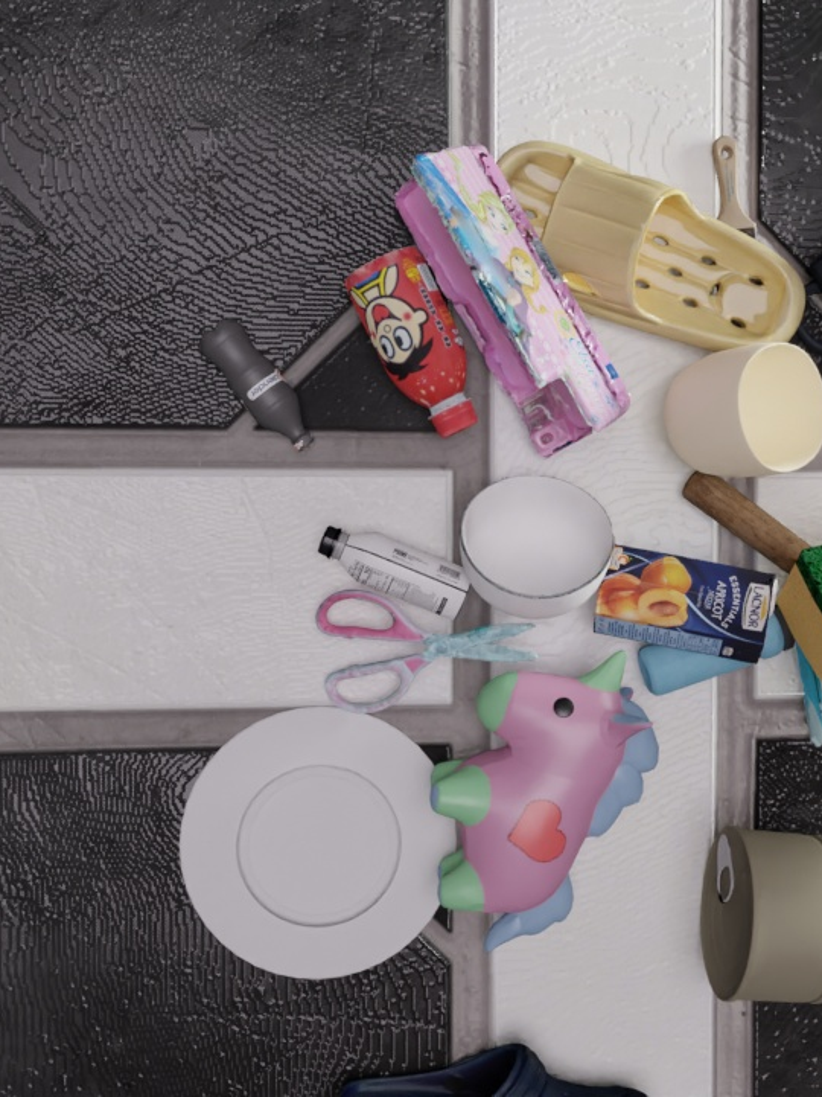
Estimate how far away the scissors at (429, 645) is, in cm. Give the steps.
Edge pixels: (316, 614), (534, 658)
Actual size across the line of sight ≈ 16.6 cm
Apparent size = √((534 - 316)² + (658 - 614)²) = 222 px
Focal length ≈ 1400 px
Distance = focal length × actual size / apparent size = 1400 × 16.6 / 222 = 104.7 cm
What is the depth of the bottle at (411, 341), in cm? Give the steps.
Edge pixels: (377, 257), (462, 431)
Actual size across the line of sight ≈ 14.3 cm
Apparent size = √((462 - 377)² + (431 - 257)²) = 194 px
Distance = focal length × actual size / apparent size = 1400 × 14.3 / 194 = 103.2 cm
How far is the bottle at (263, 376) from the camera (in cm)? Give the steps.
Edge pixels: (213, 326), (307, 447)
Actual size across the line of sight ≈ 11.3 cm
Apparent size = √((307 - 213)² + (447 - 326)²) = 153 px
Distance = focal length × actual size / apparent size = 1400 × 11.3 / 153 = 103.4 cm
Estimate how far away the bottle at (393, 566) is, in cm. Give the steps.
Edge pixels: (320, 539), (466, 597)
Actual size across the line of sight ≈ 11.8 cm
Apparent size = √((466 - 320)² + (597 - 539)²) = 157 px
Distance = focal length × actual size / apparent size = 1400 × 11.8 / 157 = 105.2 cm
